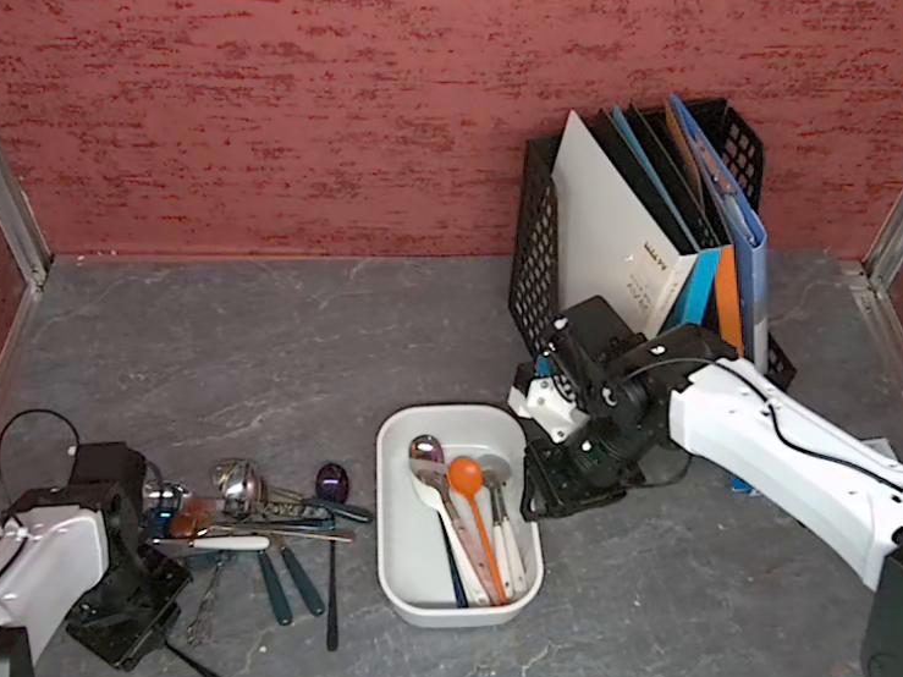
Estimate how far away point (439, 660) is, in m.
0.882
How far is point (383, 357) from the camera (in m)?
1.135
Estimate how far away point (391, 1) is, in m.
0.960
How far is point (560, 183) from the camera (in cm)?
98.1
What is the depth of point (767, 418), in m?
0.571
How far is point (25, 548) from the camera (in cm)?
57.5
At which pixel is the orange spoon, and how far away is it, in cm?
(464, 475), 99.6 cm
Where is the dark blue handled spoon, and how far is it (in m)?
(425, 451), 1.014 m
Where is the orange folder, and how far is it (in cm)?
(728, 279), 87.4 cm
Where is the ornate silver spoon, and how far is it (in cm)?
(199, 632), 89.7 cm
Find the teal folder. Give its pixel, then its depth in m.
(697, 265), 0.827 m
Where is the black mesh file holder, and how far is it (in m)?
(739, 131), 1.017 m
